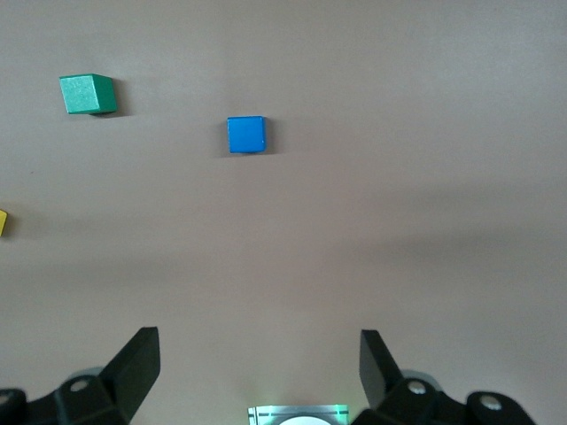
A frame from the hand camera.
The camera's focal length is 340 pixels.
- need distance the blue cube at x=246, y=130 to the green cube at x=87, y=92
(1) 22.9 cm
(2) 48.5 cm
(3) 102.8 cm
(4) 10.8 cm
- (1)
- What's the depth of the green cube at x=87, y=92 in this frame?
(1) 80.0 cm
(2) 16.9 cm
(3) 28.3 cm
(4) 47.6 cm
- (4)
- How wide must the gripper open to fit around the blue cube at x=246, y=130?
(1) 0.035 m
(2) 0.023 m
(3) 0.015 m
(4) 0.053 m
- (4)
